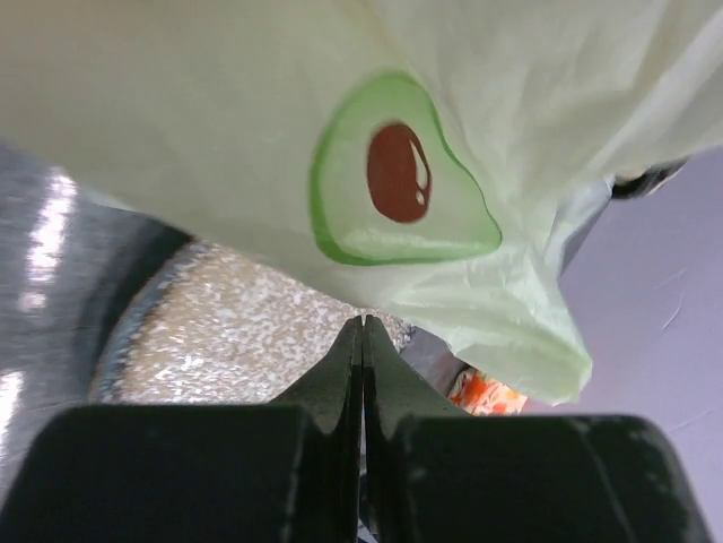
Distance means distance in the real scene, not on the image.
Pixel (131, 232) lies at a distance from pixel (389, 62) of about 15.0 cm.
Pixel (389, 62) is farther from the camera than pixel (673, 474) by 18.5 cm.
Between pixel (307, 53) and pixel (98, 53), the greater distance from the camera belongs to pixel (307, 53).
